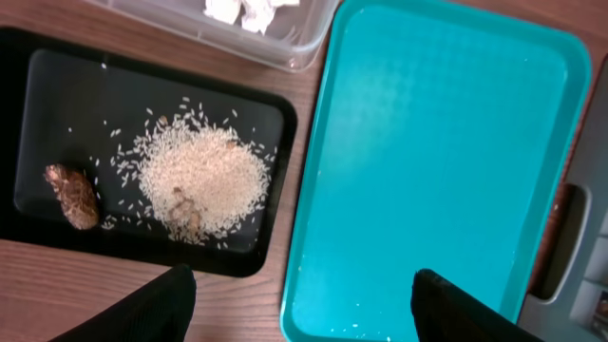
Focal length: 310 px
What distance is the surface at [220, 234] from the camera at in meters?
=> Around 0.34 m.
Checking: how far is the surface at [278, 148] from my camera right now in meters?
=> Around 0.33 m.
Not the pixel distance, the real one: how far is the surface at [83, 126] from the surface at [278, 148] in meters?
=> Around 0.20 m.
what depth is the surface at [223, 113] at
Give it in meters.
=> Around 0.32 m.
